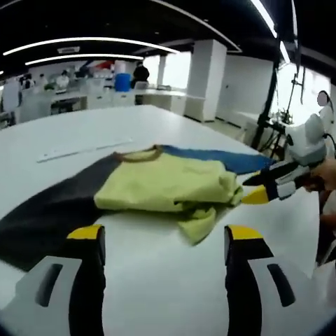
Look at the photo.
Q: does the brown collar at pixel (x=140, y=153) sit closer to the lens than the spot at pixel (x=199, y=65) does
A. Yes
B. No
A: A.
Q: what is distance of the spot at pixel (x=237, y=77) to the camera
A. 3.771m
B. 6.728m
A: A.
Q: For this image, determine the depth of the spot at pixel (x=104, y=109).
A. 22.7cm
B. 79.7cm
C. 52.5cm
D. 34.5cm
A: B.
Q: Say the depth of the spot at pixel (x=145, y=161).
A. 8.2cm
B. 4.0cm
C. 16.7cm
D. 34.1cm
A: D.
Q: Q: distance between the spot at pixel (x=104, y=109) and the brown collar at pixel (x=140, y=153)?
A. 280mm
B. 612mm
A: B.
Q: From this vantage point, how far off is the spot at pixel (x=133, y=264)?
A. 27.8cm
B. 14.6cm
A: B.
